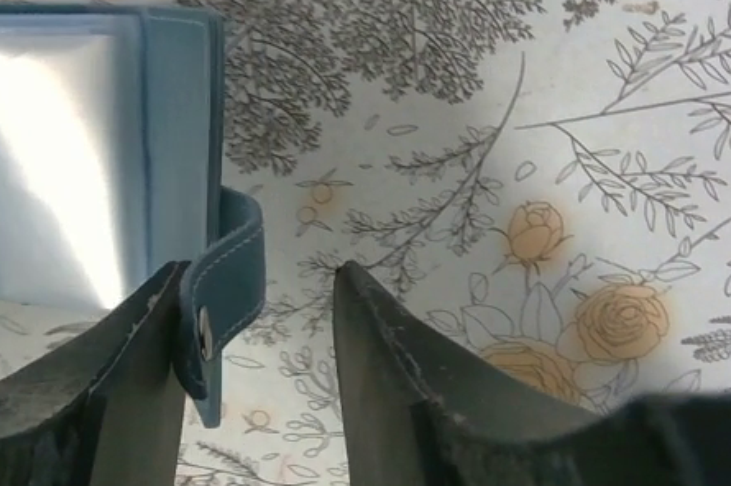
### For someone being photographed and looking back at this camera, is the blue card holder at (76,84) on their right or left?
right

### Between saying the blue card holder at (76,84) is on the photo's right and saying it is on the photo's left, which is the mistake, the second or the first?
the first

